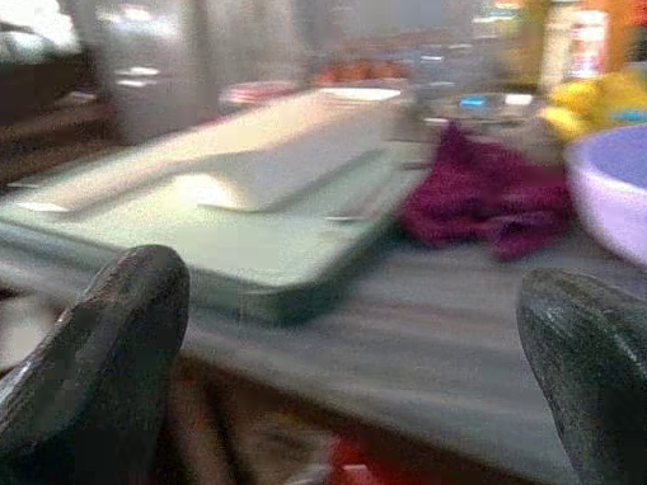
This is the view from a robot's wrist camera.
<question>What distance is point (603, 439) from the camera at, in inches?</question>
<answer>2.9in</answer>
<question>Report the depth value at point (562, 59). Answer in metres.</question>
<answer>0.625m</answer>
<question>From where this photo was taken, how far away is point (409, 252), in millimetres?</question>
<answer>340mm</answer>
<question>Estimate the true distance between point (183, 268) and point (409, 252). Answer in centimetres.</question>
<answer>25.6cm</answer>
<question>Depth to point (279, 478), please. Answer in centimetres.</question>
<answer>91.2cm</answer>
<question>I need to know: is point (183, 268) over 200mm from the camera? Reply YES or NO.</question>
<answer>NO</answer>
